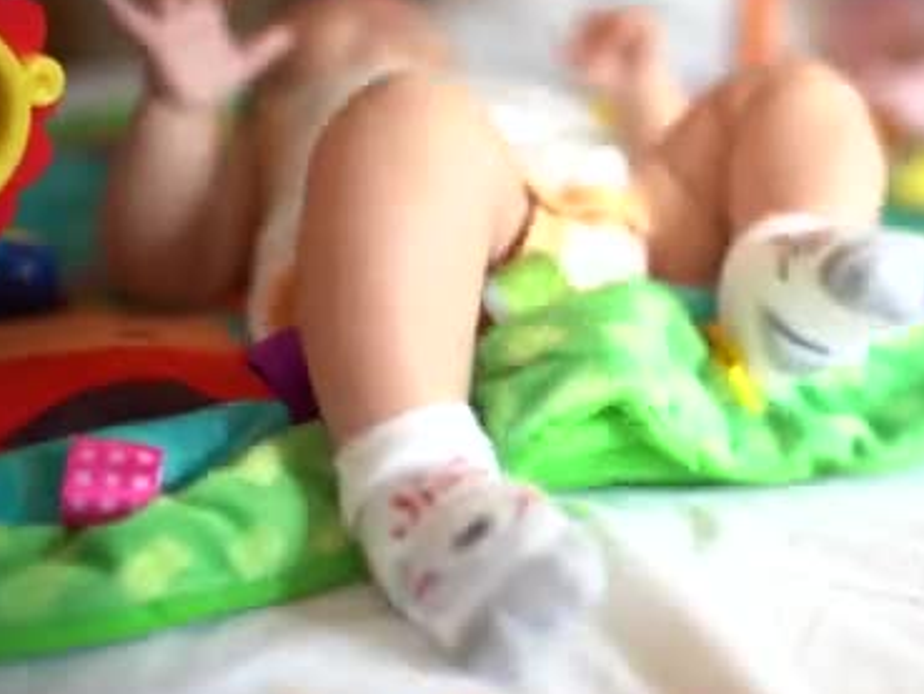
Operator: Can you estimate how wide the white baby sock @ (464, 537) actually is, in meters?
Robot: 0.063 m wide.
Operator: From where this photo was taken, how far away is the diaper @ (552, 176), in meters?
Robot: I'd say 1.008 m.
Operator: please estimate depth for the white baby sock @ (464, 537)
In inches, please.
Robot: Roughly 30.9 in from the viewpoint.
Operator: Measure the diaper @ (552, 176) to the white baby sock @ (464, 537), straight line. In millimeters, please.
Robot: Best guess: 268 mm.
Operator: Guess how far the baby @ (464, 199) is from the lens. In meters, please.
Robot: The depth is 0.888 m.
